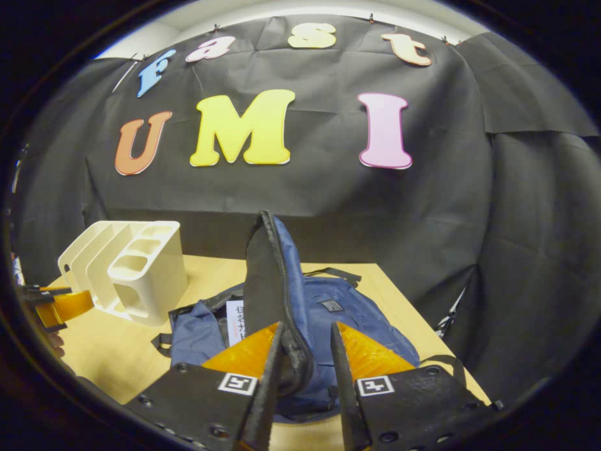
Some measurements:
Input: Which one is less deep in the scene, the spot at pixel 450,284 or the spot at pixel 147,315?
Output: the spot at pixel 147,315
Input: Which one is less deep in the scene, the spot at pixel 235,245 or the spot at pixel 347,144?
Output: the spot at pixel 347,144
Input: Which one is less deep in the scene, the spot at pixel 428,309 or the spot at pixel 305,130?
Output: the spot at pixel 305,130
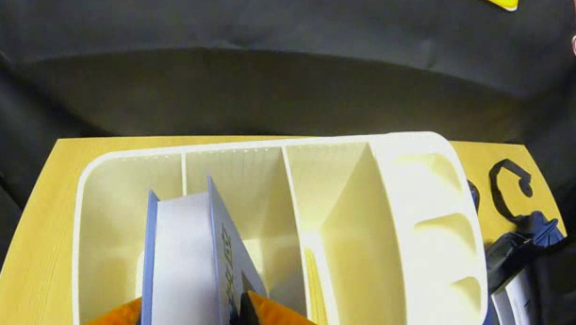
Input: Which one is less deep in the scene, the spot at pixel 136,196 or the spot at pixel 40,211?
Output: the spot at pixel 136,196
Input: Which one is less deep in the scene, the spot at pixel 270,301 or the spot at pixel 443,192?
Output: the spot at pixel 270,301
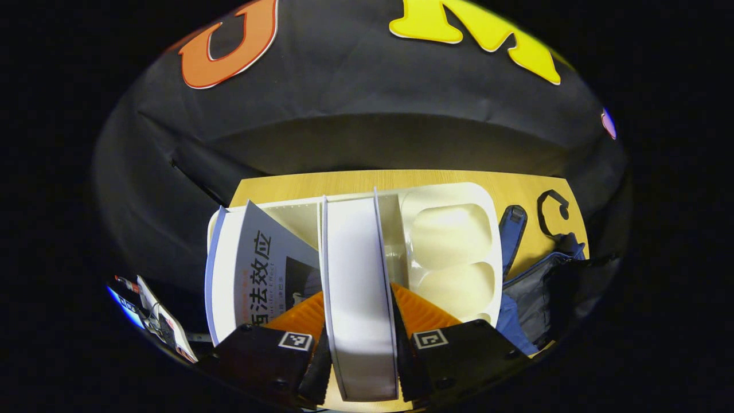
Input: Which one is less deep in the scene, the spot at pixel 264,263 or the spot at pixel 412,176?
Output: the spot at pixel 264,263
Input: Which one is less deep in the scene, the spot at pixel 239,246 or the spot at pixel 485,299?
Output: the spot at pixel 239,246
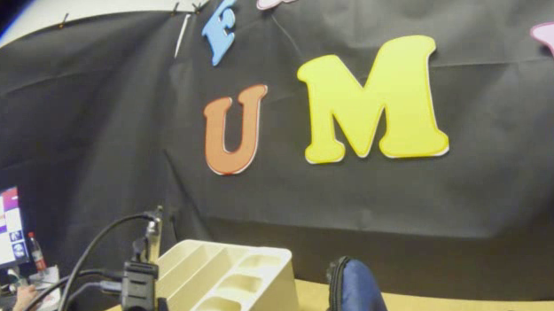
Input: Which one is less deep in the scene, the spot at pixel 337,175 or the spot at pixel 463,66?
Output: the spot at pixel 463,66
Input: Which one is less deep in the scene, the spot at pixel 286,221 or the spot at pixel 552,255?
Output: the spot at pixel 552,255
